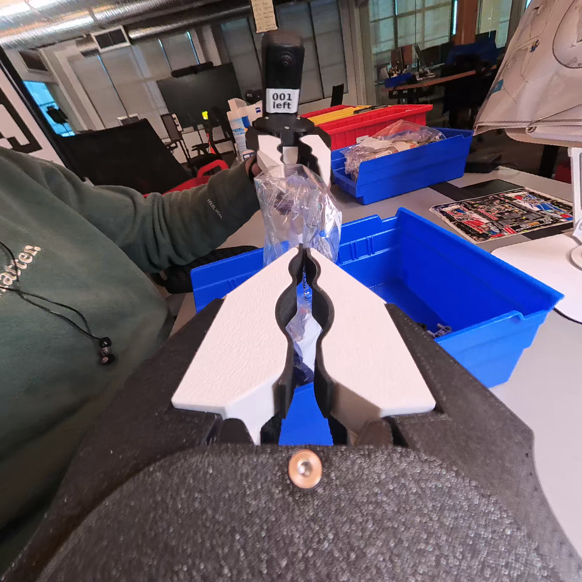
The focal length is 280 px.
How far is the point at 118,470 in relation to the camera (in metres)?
0.057

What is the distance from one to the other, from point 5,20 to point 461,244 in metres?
7.129

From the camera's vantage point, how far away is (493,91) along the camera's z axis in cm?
35.5

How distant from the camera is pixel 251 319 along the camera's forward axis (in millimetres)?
89

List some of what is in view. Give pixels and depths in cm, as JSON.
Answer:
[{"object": "red bin", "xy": [370, 122], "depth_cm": 80.0}, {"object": "sticker sheet", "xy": [506, 212], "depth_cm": 46.9}, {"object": "instruction booklet", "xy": [567, 50], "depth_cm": 25.6}]

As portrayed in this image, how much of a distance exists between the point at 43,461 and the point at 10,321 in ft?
0.404

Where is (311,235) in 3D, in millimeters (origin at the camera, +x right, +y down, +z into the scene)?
(12, -32, 153)

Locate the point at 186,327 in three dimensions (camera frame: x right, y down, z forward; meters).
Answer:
(-0.031, 0.011, 0.088)

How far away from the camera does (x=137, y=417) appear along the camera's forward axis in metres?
0.065

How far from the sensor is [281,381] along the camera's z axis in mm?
72

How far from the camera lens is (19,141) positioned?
0.628m

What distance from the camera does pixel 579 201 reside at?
33.9 cm

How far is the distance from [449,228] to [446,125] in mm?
4838

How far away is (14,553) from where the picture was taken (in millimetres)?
241

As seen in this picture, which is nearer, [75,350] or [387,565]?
[387,565]

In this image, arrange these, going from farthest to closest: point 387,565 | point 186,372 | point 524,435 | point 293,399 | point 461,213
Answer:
point 461,213 → point 524,435 → point 293,399 → point 186,372 → point 387,565

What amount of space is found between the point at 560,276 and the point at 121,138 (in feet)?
4.797

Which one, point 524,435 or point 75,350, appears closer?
point 524,435
